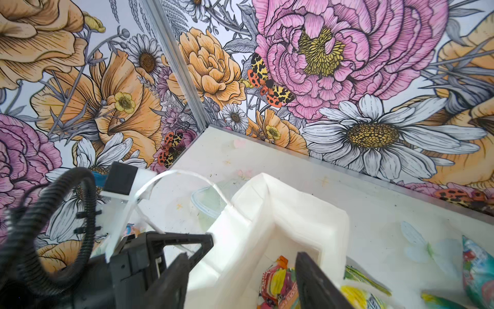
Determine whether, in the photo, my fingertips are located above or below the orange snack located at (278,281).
above
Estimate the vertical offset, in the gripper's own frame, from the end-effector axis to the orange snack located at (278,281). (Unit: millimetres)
246 mm down
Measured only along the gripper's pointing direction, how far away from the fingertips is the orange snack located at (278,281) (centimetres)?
13.8 cm
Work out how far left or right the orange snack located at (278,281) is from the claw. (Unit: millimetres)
72 mm right
